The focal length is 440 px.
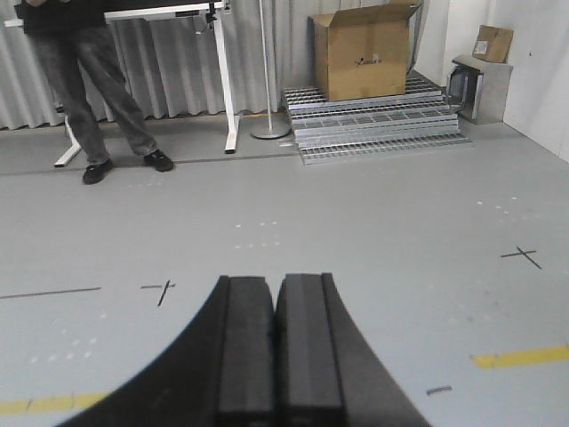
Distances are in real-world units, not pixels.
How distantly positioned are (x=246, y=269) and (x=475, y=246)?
2.798 ft

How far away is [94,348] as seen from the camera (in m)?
1.330

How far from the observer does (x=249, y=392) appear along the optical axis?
8.9 cm

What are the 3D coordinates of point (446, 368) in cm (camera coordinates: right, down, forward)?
(45.8, 46.6, 117.8)

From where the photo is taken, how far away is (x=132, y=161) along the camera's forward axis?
103.67 inches

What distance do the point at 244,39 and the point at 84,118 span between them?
127.6 centimetres

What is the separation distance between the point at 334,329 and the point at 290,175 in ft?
7.199

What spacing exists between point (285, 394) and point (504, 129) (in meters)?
2.941

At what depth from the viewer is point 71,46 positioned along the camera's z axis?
2116 millimetres

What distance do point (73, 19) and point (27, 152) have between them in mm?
1235

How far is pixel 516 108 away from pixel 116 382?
8.389ft

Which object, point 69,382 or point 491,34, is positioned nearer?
point 69,382

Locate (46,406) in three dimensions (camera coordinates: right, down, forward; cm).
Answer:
(-60.1, 55.9, 116.3)

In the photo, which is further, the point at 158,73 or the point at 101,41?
the point at 158,73

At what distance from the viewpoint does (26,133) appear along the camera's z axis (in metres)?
3.241

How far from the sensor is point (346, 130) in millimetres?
2540

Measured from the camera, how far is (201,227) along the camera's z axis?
190.0 cm

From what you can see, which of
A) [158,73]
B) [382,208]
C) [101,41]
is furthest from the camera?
[158,73]

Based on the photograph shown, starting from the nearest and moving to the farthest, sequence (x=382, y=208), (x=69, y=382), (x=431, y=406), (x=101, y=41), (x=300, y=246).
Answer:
(x=431, y=406)
(x=69, y=382)
(x=300, y=246)
(x=382, y=208)
(x=101, y=41)

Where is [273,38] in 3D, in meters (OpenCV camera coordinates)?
(-0.009, -1.078, 3.056)

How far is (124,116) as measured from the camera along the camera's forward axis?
7.670ft

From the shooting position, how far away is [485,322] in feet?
4.306

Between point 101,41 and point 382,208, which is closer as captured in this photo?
point 382,208
